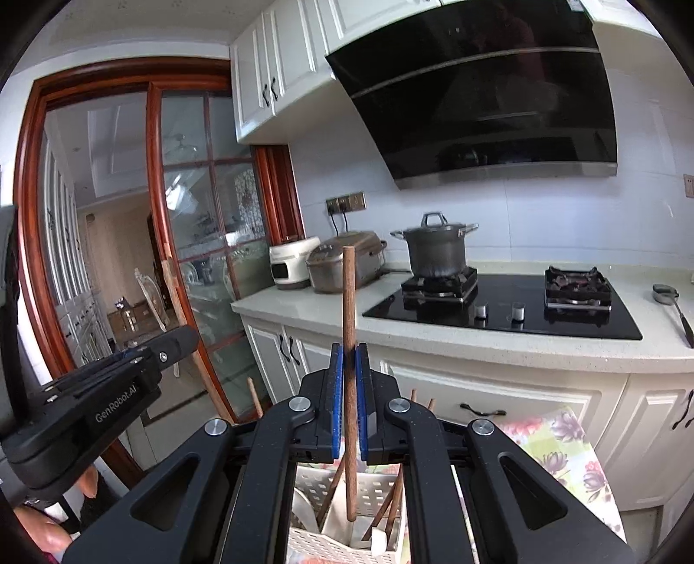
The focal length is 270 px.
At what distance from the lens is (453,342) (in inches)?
22.13

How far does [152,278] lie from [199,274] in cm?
477.6

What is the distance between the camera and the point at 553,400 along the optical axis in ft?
1.459

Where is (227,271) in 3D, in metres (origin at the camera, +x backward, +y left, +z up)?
(-1.405, 0.688, 0.084)

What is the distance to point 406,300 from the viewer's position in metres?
0.865

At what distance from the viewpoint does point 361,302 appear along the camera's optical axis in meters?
0.937

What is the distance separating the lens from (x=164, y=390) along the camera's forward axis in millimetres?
1929

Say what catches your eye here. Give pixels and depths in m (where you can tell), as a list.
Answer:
- glass door [203, 242]
- pot [436, 251]: 0.773 m
- white basket [312, 538]

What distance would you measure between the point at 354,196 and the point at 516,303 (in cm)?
98.5

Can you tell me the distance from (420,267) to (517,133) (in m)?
0.573

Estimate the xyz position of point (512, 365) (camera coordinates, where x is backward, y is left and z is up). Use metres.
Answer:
(-0.495, -0.362, -0.175)

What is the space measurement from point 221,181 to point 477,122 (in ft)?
4.320

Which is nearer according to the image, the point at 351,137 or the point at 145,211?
the point at 351,137

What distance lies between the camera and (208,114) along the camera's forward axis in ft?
3.871

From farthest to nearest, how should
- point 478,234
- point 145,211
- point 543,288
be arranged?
point 145,211 > point 478,234 > point 543,288

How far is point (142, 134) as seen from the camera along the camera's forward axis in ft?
7.395

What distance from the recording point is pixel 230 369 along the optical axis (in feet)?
4.680

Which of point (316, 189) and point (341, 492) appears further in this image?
point (316, 189)
